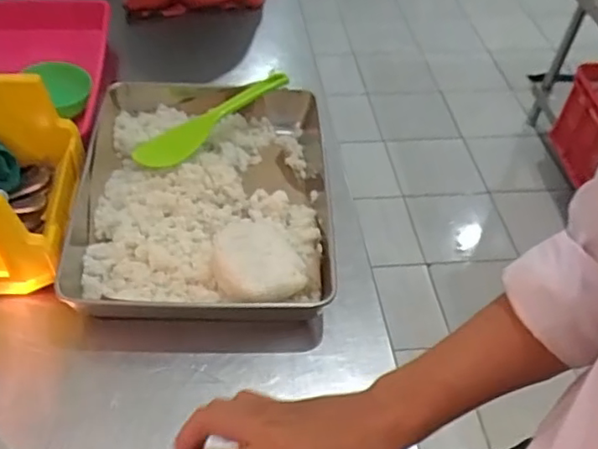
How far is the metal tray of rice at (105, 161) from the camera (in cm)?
70.8
